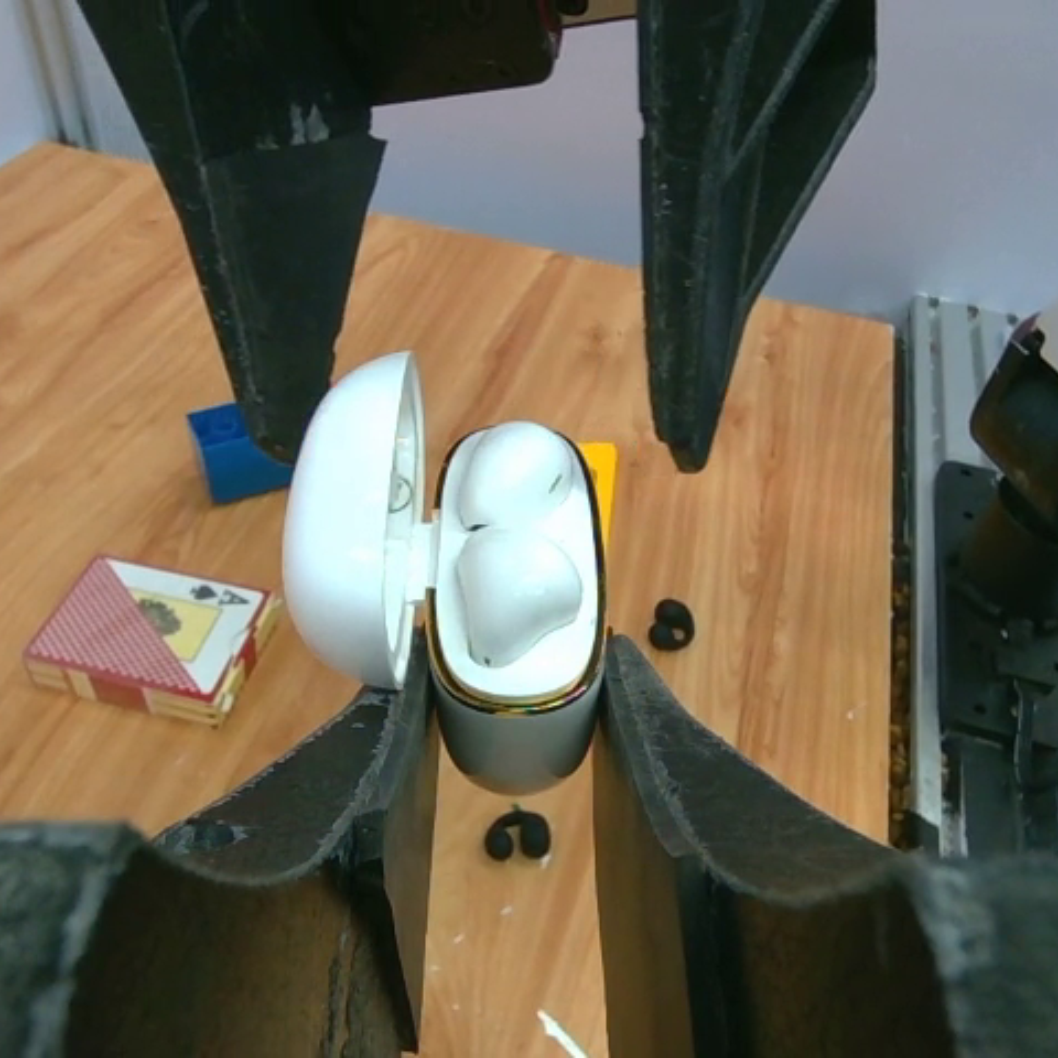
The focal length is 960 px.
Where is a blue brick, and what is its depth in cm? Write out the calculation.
Position in the image: (230, 463)
Endpoints: (228, 405), (251, 494)
Size in pixels = √((251 - 228)² + (494 - 405)²) = 92 px
Actual size ≈ 4.9 cm
Depth = focal length · actual size / size in pixels = 960 · 4.9 / 92 = 51.1 cm
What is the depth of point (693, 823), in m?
0.079
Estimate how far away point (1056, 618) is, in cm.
48.1
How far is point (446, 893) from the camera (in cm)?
37.3
